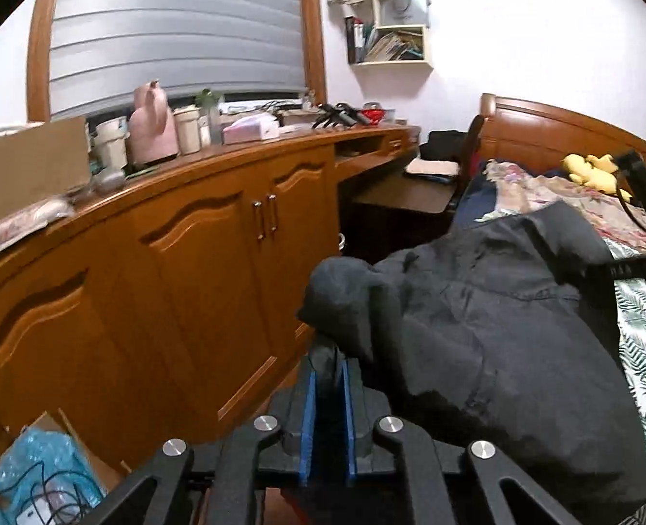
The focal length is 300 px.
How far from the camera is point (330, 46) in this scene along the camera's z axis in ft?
4.59

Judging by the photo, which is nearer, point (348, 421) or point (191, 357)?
point (348, 421)

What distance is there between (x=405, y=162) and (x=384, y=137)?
36.7cm

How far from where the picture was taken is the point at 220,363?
0.67m

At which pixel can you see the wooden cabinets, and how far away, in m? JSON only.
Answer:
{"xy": [184, 278], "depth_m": 0.546}

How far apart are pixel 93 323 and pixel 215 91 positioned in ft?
3.07

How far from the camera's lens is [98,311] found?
1.305ft

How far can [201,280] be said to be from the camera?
1.914 ft

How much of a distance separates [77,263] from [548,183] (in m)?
1.75

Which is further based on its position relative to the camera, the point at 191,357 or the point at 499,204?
the point at 499,204

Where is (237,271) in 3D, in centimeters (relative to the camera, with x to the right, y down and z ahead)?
(-19.6, 1.9, 66.5)

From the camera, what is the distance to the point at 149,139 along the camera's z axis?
0.64 metres

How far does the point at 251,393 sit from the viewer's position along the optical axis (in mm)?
774

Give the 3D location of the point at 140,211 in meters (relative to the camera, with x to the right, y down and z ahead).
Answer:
(-0.311, -0.095, 0.438)

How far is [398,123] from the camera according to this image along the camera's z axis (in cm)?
172.4

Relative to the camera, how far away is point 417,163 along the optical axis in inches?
58.64

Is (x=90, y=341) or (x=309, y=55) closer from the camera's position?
(x=90, y=341)

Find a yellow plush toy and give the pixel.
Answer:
[588,170]

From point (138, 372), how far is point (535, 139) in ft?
6.76
